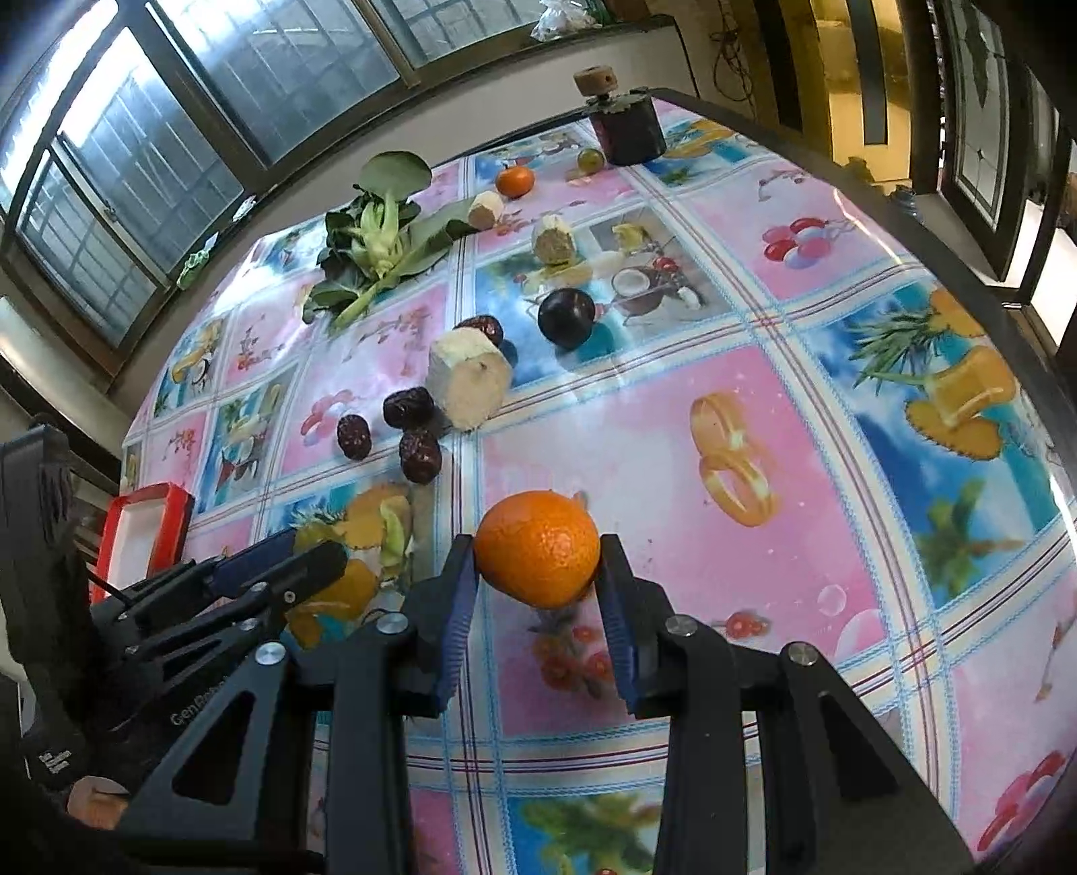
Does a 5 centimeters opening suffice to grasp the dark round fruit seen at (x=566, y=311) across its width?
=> yes
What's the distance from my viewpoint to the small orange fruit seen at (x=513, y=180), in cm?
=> Maybe 28.2 centimeters.
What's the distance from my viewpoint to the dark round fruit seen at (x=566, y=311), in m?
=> About 0.163 meters from the camera.
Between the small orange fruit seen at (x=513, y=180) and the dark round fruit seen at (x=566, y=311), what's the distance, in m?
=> Roughly 0.197 meters in a straight line.
